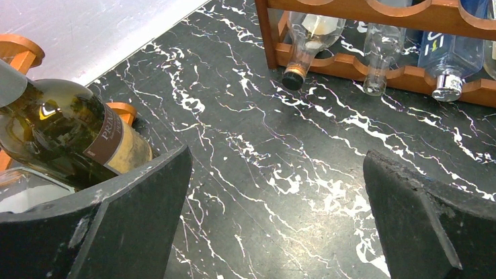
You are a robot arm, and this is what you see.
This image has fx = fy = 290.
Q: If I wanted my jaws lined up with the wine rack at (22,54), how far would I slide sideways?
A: left by 27.8 centimeters
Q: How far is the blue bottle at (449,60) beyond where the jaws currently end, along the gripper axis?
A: about 21.6 centimeters
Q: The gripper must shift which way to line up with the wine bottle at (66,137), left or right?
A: left
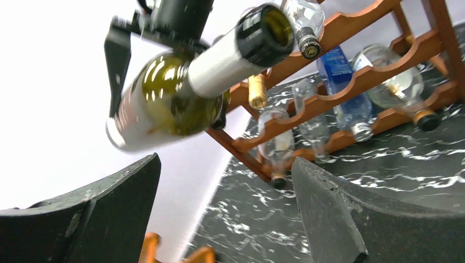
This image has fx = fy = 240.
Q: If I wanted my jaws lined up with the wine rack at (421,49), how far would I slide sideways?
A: right by 29.6 centimeters
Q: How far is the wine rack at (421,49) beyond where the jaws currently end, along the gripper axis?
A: about 24.4 centimeters
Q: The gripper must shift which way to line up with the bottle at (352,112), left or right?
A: right
